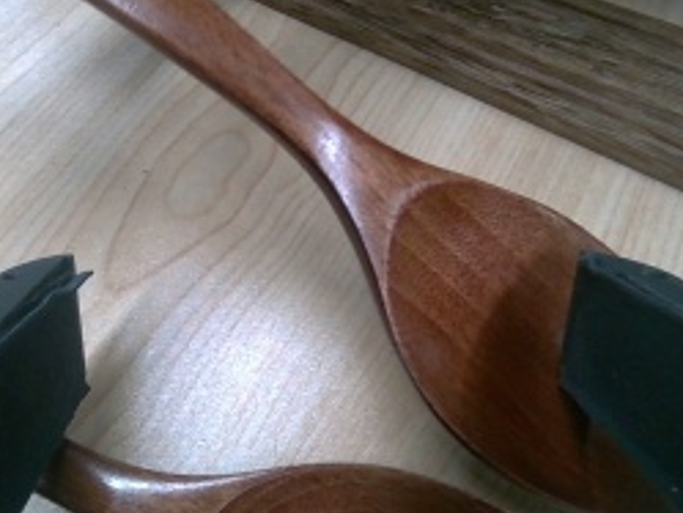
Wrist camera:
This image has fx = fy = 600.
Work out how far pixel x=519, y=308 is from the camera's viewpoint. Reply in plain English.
Along the camera's viewing axis, pixel x=519, y=308 is 9.3 cm out.
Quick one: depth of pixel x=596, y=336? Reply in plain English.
The distance from the camera to pixel x=596, y=336 is 8.5 cm.
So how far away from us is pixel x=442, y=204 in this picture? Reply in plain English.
Seen from the camera, pixel x=442, y=204 lies at a depth of 9.4 cm.
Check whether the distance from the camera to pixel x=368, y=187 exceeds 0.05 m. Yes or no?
Yes.
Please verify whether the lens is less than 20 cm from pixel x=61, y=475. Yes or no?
Yes.
